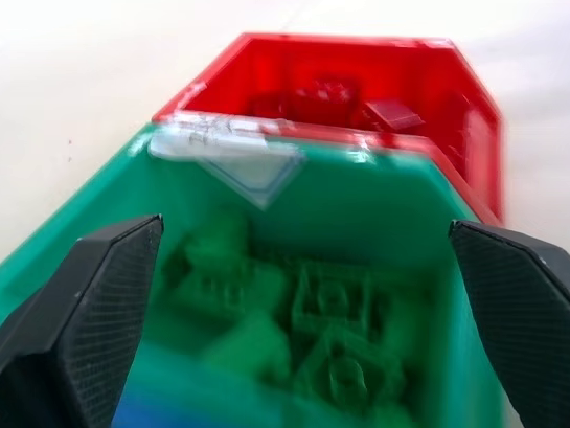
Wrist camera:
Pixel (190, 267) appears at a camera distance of 214 millimetres.
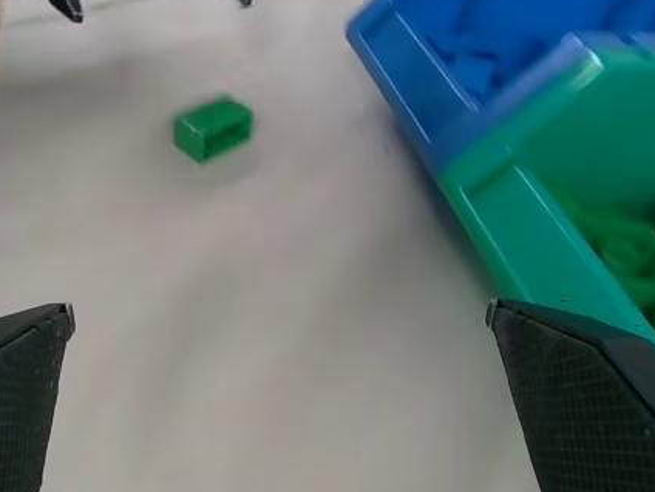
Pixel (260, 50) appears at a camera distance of 346 millimetres.
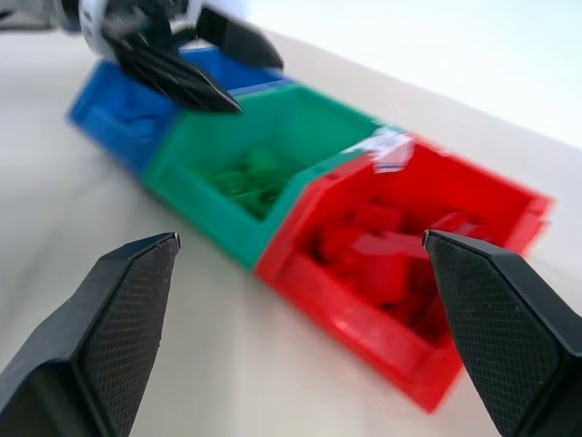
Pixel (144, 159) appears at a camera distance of 272 millimetres.
